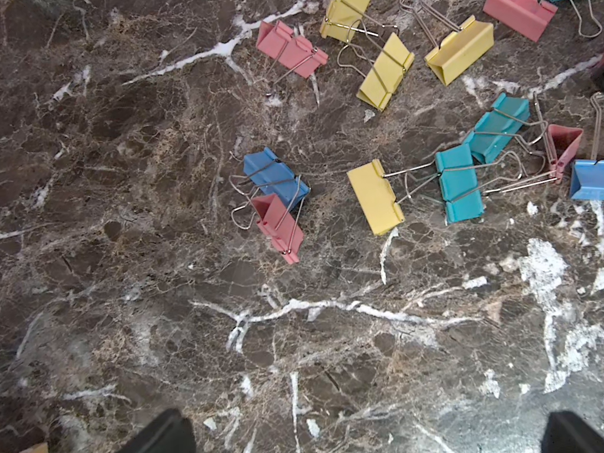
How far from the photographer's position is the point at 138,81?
14.53 inches

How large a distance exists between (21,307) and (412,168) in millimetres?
356

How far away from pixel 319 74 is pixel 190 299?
0.206 meters

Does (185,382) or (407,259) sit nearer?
(407,259)

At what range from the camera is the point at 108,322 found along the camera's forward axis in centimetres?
35.0

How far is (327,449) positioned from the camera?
28.5 centimetres

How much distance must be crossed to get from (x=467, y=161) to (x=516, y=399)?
0.542ft

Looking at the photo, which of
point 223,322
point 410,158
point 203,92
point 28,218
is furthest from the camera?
point 28,218

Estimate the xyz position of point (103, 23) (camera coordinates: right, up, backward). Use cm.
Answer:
(-18.1, 18.0, -38.7)

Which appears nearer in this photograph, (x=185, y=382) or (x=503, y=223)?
(x=503, y=223)

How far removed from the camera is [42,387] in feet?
1.185

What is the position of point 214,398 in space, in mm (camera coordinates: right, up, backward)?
(-65, -127, -315)

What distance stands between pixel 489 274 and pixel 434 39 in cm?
18.4

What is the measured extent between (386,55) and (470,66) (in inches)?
2.74

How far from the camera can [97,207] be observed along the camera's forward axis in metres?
0.366

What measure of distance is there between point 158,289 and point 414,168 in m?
0.231

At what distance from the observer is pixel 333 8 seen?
0.927 ft

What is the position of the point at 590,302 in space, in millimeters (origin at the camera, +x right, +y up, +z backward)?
(208, -52, -239)

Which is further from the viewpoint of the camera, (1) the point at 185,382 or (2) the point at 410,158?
(1) the point at 185,382

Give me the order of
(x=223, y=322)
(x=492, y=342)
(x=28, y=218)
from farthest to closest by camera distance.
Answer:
(x=28, y=218), (x=223, y=322), (x=492, y=342)

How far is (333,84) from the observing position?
314 millimetres

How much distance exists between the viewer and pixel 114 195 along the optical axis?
0.362 m

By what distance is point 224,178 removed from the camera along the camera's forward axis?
333mm
